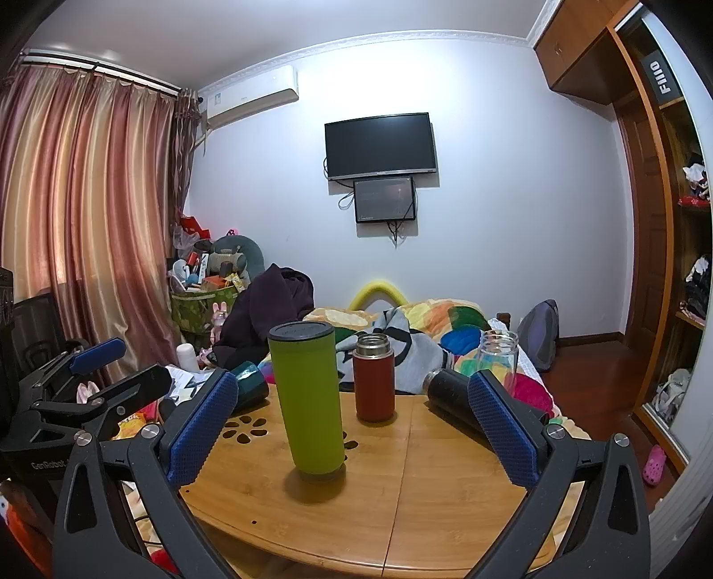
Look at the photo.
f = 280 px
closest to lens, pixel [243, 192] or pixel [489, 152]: pixel [489, 152]
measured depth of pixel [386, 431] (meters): 0.36
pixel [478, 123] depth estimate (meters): 1.51
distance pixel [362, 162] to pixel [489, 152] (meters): 0.90
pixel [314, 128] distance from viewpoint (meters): 1.78
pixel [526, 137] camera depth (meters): 1.44
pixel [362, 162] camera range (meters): 1.71
